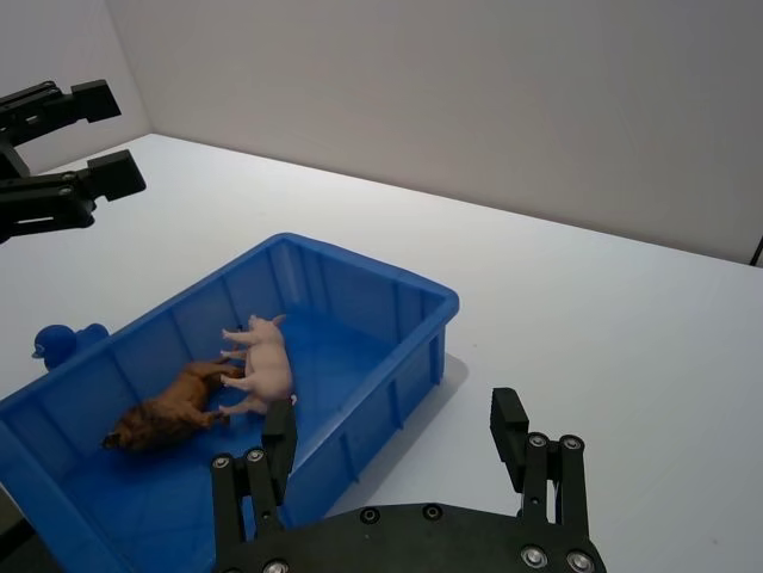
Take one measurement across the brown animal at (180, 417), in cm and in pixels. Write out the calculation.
Actual size ≈ 3.6 cm
Endpoints: (161, 393), (194, 435)
Size in the image = sqrt((194 - 161)^2 + (435 - 393)^2) = 53 px
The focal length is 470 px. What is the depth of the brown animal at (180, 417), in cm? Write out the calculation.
Distance from the camera = focal length * actual size / size in the image = 470 * 3.6 / 53 = 31.9 cm
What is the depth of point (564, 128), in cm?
47.0
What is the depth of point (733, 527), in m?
0.25
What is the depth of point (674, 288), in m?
0.41
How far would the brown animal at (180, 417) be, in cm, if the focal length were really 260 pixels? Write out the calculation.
Distance from the camera = focal length * actual size / size in the image = 260 * 3.6 / 53 = 17.7 cm
